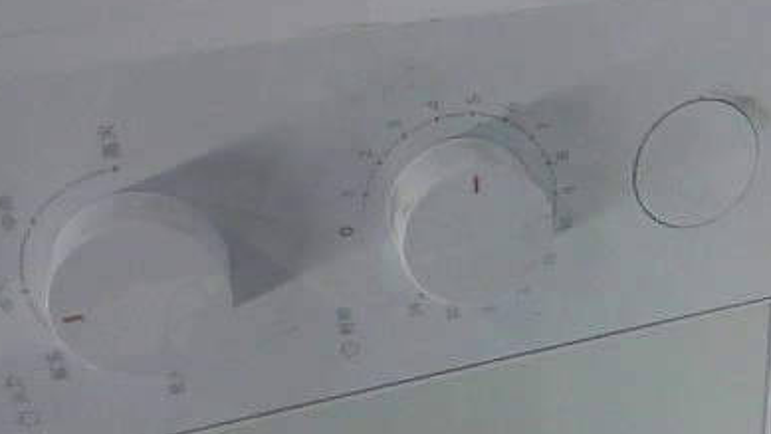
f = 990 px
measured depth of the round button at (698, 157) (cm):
25
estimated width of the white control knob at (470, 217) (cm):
4
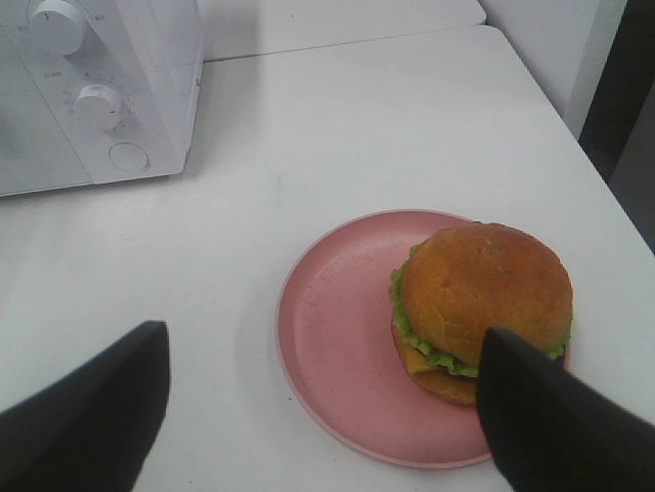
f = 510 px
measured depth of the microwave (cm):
44
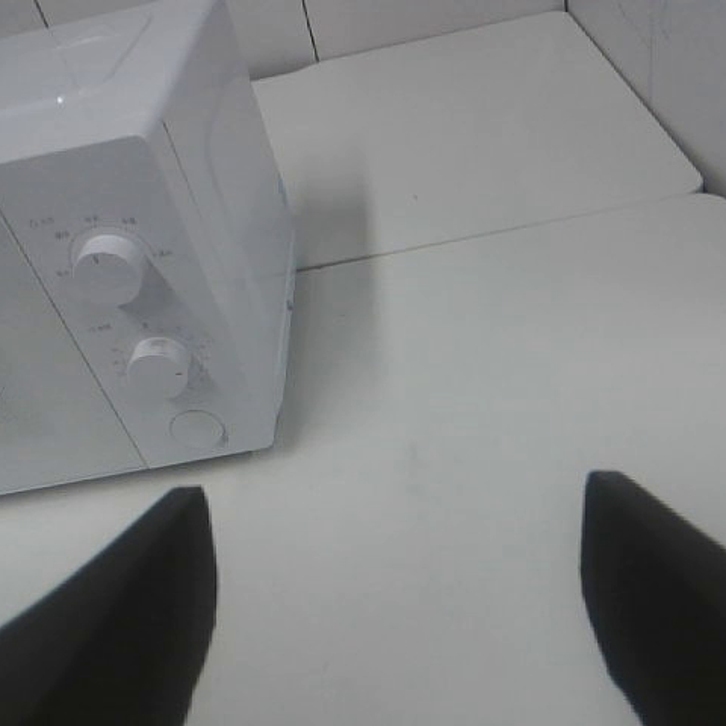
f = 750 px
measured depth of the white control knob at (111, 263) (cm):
39
